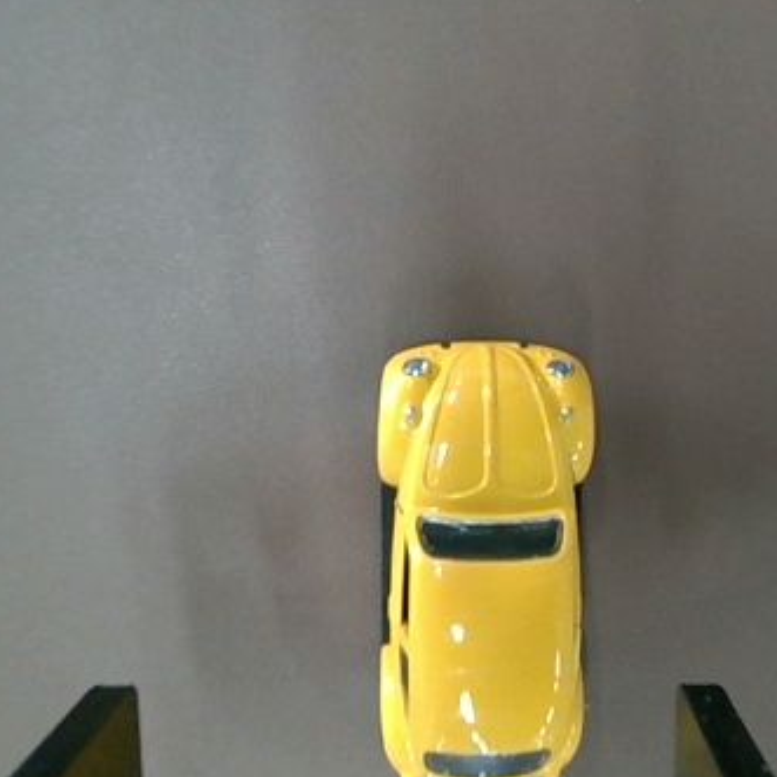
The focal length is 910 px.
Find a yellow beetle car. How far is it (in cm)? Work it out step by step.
Position in the image: (484, 419)
Edge pixels: (383, 579), (580, 579)
Size in pixels = 580 - 383 = 197 px
Actual size ~ 4.3 cm
Distance = focal length * actual size / size in pixels = 910 * 4.3 / 197 = 19.9 cm
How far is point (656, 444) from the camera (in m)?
0.22
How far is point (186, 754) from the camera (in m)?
0.22
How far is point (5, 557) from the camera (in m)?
0.21
